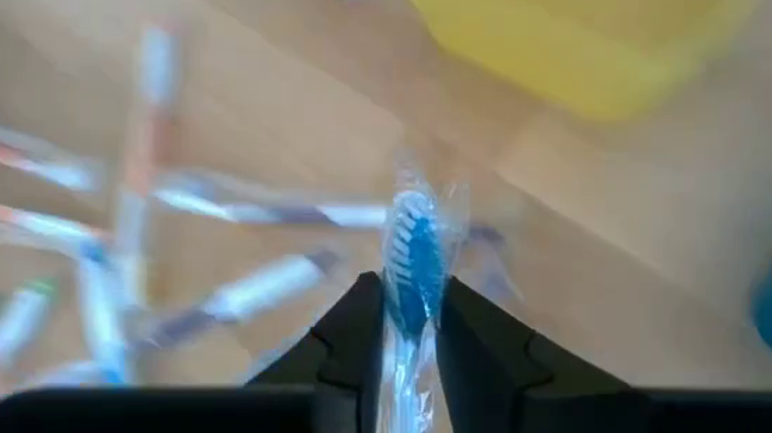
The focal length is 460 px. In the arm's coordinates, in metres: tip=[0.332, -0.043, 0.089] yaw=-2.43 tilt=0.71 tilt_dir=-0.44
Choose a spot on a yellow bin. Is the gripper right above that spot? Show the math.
Yellow bin: at (624, 32)
Where the gripper would land: (466, 317)
Offset right in the picture ≈ 0.078 m
Offset up in the picture ≈ 0.126 m
Picture right, in the arm's axes = (cos(yaw), sin(yaw)) = (cos(-2.43), sin(-2.43)) = (-0.757, -0.653)
Picture up, in the arm's axes = (-sin(yaw), cos(yaw)) = (0.653, -0.757)
Move = offset right × picture right + offset up × picture up = 0.078 × (-0.757, -0.653) + 0.126 × (0.653, -0.757) = (0.023, -0.146) m
Target = tip + move = (0.332, -0.043) + (0.023, -0.146) = (0.355, -0.189) m
Length of the move = √(0.023² + (-0.146)²) = 0.148 m
Lined up (within 0.02 m)? 0.148 ≥ 0.02, so no
